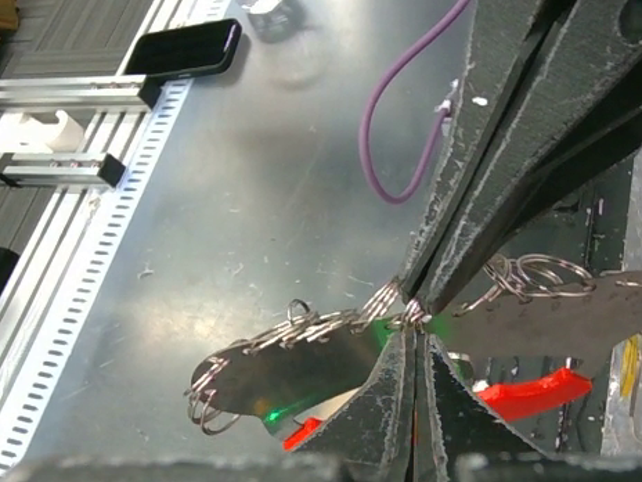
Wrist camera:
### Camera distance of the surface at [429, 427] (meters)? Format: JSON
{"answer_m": 0.086}

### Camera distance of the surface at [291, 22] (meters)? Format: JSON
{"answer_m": 0.723}

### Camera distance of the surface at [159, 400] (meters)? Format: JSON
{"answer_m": 0.549}

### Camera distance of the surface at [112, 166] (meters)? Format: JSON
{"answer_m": 0.700}

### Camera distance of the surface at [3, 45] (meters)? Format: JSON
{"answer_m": 2.650}

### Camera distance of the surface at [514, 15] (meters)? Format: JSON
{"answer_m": 0.113}

